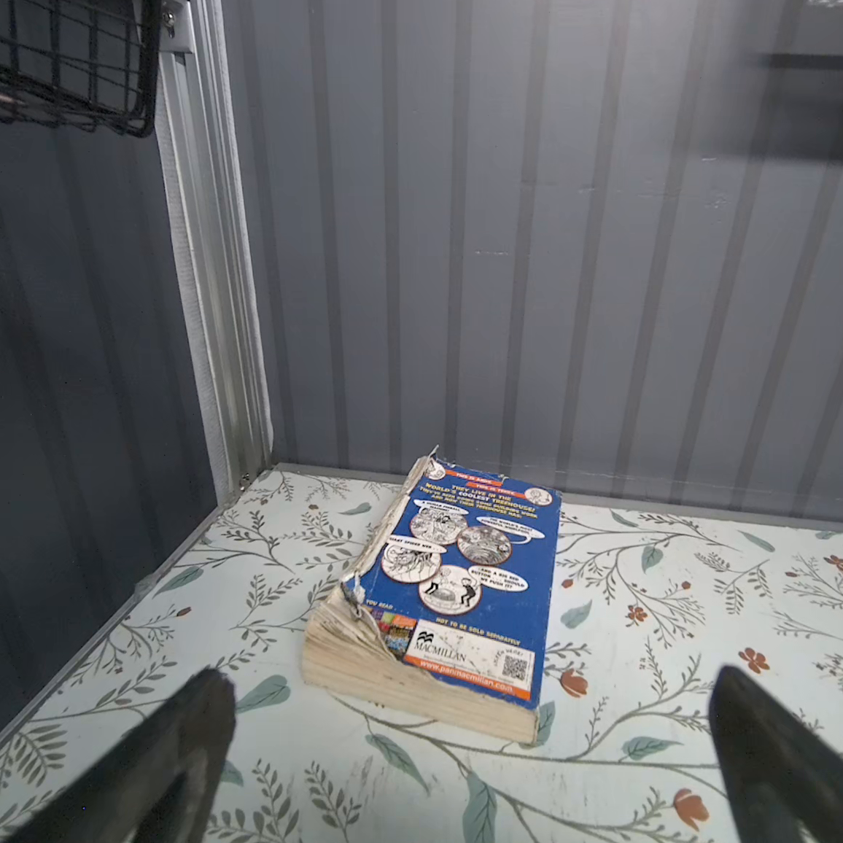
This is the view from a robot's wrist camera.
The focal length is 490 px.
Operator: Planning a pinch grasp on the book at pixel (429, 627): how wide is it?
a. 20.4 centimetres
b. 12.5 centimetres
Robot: b
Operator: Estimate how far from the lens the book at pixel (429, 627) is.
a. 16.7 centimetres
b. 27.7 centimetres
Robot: b
